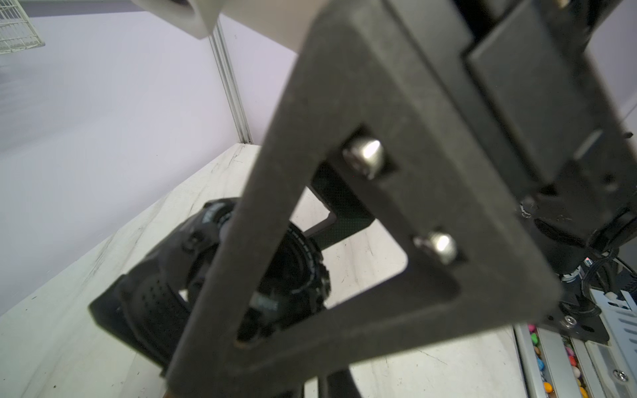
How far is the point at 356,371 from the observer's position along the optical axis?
0.256 meters

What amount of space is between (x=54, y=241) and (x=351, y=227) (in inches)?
23.24

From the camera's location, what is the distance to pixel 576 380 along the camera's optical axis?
0.231 metres

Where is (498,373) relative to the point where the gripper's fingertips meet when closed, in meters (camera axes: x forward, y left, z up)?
(0.145, -0.200, -0.129)

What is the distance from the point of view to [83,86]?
1.397ft

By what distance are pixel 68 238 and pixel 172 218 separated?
0.581 feet

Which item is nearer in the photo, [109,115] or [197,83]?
[109,115]

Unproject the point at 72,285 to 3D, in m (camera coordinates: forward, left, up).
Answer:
(0.389, 0.419, -0.147)

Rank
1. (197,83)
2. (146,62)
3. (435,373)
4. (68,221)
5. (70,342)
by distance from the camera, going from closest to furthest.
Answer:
(435,373)
(70,342)
(68,221)
(146,62)
(197,83)

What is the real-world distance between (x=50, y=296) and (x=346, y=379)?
56.2 centimetres

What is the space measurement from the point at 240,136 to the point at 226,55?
0.239 m

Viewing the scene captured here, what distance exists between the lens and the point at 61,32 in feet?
1.280

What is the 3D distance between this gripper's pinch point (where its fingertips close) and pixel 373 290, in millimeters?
50

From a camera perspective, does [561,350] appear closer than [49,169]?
Yes

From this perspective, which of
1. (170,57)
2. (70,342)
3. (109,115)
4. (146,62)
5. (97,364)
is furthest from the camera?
(170,57)

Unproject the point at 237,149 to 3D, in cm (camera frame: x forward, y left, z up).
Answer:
(73.8, 25.1, 14.4)

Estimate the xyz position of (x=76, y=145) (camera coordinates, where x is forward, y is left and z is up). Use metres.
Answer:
(0.428, 0.454, 0.091)

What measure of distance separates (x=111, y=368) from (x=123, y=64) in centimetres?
52.9

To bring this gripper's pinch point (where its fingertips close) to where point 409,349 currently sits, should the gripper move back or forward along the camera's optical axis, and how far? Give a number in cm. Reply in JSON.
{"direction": "back", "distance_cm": 4.6}

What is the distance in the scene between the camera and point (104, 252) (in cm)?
44.3

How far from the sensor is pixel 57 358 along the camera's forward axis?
30.1cm

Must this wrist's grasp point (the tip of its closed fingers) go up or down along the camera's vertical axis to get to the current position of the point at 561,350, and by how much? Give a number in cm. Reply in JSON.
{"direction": "down", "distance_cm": 11.2}

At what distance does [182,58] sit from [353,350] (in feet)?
2.435

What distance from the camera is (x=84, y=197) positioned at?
45.0 centimetres

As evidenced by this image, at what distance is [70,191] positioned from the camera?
43.1cm

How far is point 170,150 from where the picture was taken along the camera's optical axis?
1.952 ft
